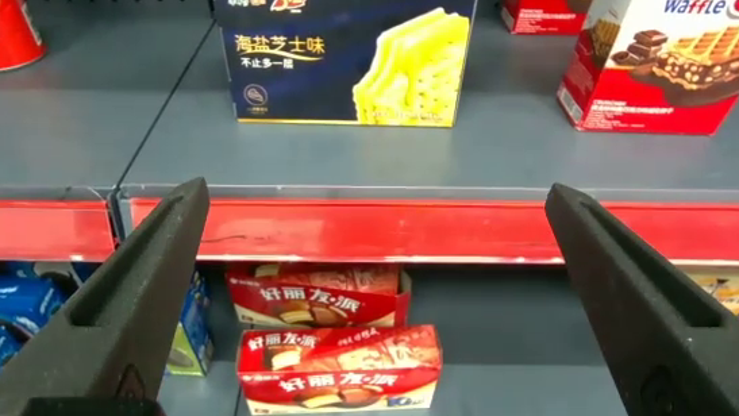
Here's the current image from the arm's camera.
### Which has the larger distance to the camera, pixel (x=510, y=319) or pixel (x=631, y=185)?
Pixel (x=510, y=319).

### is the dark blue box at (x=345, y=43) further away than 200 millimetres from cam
Yep.

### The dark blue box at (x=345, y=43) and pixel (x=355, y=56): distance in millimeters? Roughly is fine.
11 millimetres.

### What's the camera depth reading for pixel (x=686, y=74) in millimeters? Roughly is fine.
304 millimetres.

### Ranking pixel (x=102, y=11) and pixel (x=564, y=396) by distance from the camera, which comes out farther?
Pixel (x=564, y=396).

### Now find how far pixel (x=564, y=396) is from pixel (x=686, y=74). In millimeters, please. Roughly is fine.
438 millimetres.

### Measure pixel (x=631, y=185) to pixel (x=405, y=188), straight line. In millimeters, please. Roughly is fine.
147 millimetres.

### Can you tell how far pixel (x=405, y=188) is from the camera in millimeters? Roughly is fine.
286 millimetres.

